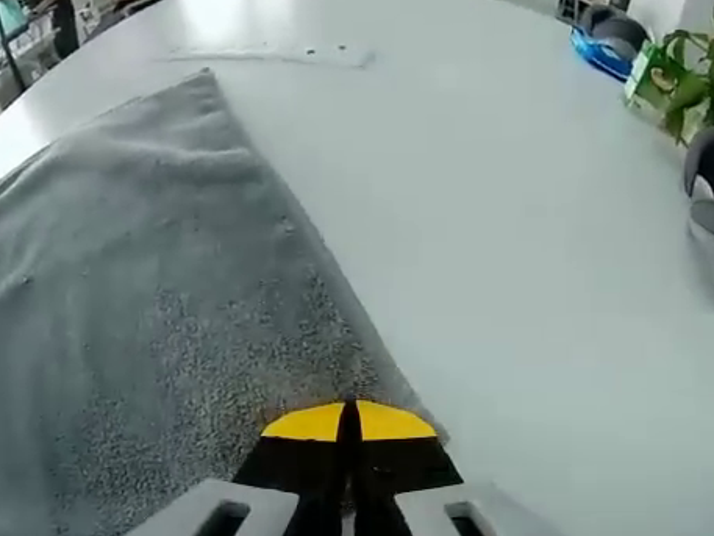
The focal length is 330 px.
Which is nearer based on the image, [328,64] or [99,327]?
[99,327]

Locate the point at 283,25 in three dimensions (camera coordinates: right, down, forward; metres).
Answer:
(-0.092, -0.315, 0.338)

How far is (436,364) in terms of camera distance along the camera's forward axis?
0.134 m

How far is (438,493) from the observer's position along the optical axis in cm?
6.1

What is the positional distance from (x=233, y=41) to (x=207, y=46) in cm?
3.6

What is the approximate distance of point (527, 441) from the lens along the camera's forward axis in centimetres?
11.6

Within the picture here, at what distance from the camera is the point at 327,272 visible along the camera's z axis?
6.02 inches

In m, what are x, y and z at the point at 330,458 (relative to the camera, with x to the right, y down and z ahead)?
(-0.006, 0.049, 0.075)

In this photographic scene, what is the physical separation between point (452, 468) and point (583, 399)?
102 millimetres

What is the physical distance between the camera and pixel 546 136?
0.741 ft

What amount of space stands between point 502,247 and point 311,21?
1.278ft

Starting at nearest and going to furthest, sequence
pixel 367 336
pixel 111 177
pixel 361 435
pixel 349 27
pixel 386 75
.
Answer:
pixel 361 435 → pixel 367 336 → pixel 111 177 → pixel 386 75 → pixel 349 27

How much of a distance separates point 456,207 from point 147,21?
29.57 inches

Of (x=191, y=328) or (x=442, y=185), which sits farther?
(x=442, y=185)

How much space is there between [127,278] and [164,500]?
11.3 centimetres

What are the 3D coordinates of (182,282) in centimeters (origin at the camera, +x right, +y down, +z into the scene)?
(-8.5, 0.7, 14.5)

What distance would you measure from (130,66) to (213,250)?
1.240 ft

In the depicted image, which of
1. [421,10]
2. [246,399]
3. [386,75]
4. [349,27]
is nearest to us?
[246,399]

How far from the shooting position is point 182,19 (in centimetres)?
40.8

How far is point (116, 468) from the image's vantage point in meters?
0.096

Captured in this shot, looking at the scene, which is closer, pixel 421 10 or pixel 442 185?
pixel 442 185

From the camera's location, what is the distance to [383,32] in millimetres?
326

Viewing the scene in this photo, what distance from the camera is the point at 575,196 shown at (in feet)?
0.628
